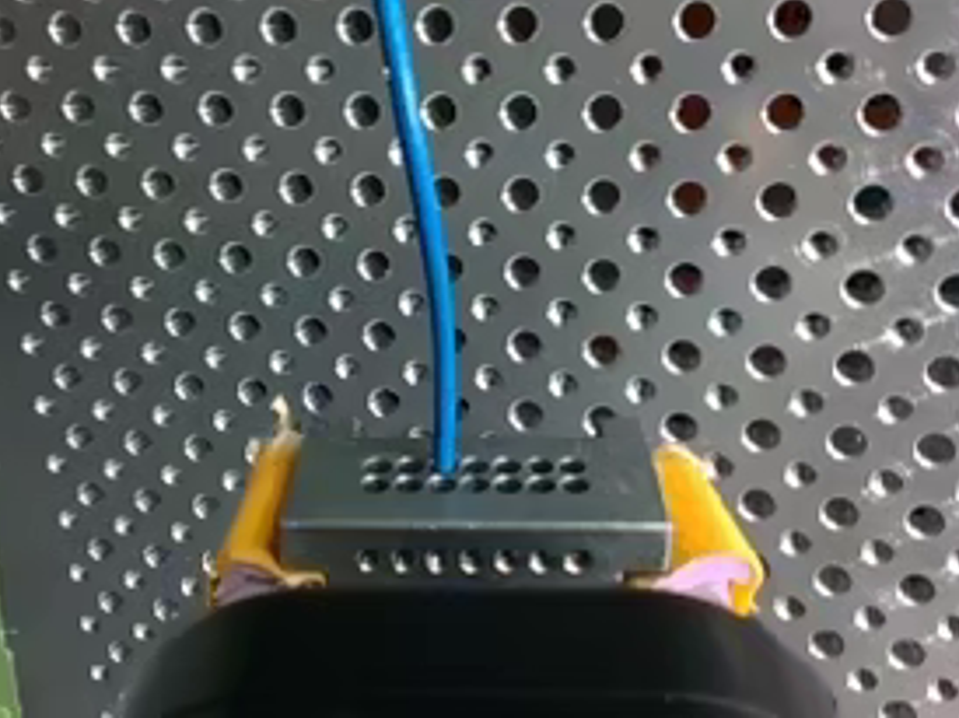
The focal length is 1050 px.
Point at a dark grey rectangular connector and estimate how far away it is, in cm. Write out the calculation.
Pixel: (544, 516)
Edges: (288, 504), (663, 504)
Size in pixels = 663 - 288 = 375 px
True size ≈ 4.0 cm
Depth = focal length · true size / size in pixels = 1050 · 4.0 / 375 = 11.2 cm
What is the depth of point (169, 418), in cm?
31.8
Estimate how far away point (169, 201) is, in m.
0.287
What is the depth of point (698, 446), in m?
0.273
